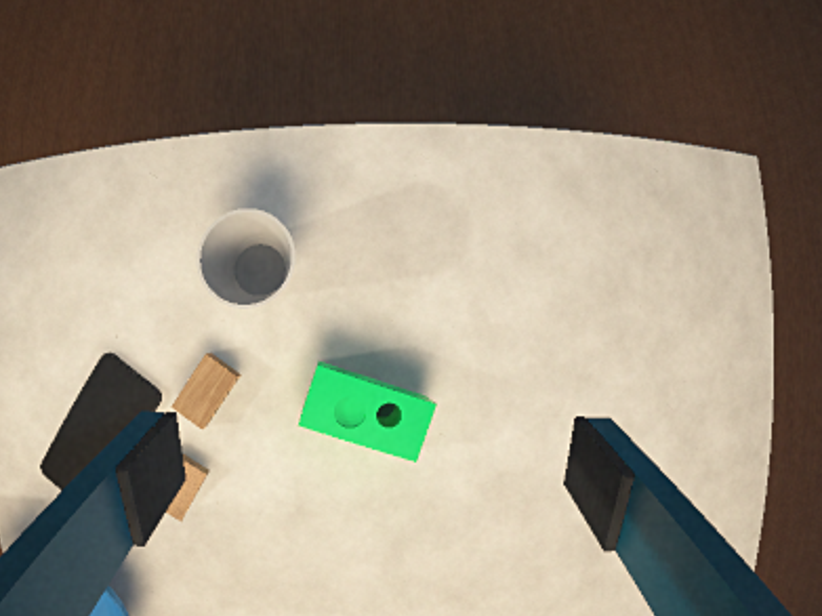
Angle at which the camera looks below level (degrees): 81°
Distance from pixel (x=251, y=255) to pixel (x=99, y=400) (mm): 207 millimeters
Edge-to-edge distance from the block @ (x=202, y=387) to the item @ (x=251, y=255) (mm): 60 millimeters
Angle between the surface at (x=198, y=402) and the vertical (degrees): 90°
